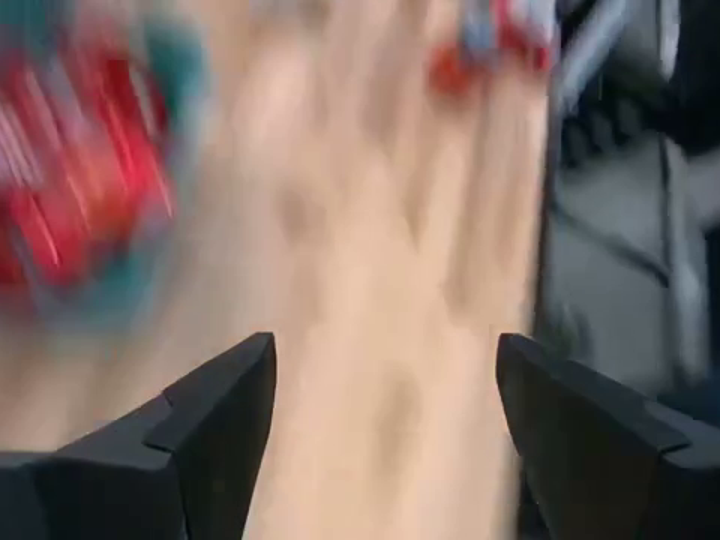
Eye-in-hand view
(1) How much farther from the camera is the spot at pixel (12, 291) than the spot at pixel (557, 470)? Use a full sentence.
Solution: The distance from the camera to the spot at pixel (12, 291) exceeds that to the spot at pixel (557, 470) by 19.7 cm.
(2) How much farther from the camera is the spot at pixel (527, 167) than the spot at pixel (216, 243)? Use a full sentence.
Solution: The distance from the camera to the spot at pixel (527, 167) exceeds that to the spot at pixel (216, 243) by 19.6 cm.
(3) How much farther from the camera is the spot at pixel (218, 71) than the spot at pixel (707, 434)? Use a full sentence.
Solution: The distance from the camera to the spot at pixel (218, 71) exceeds that to the spot at pixel (707, 434) by 35.3 cm.
